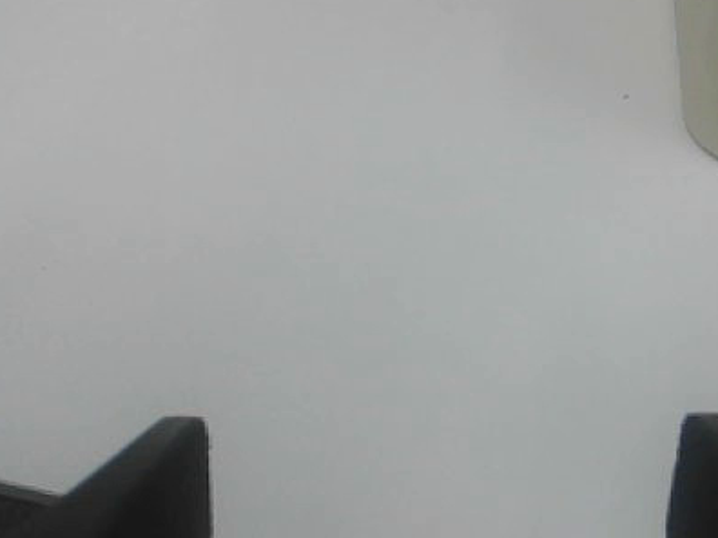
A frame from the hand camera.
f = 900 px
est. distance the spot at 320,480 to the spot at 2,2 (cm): 30.5
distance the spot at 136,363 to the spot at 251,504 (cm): 7.6
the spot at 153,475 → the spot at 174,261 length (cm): 30.7
